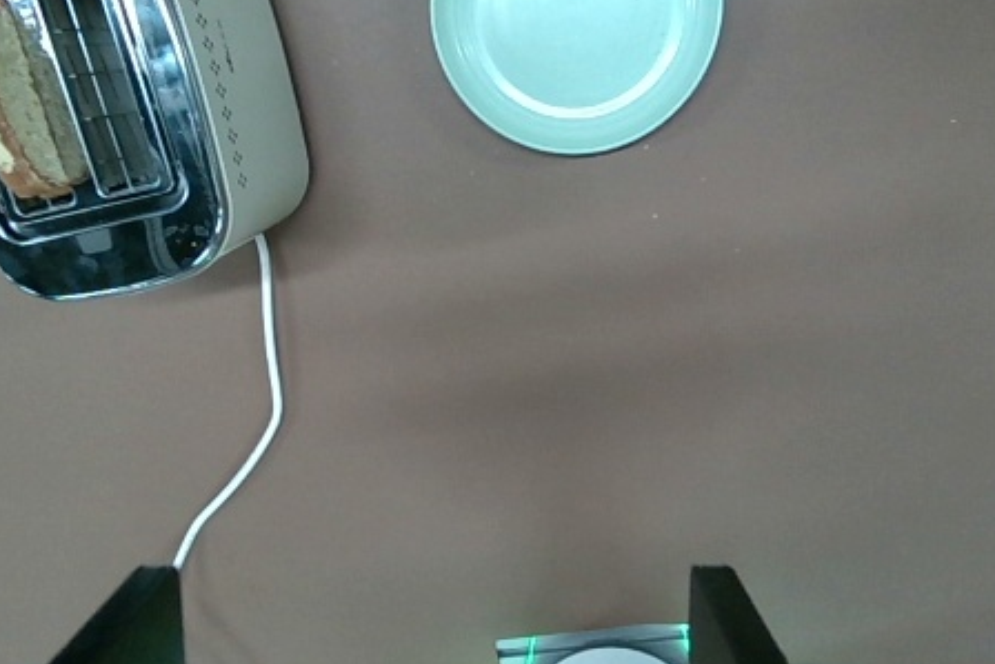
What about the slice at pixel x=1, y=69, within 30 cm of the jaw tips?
nope
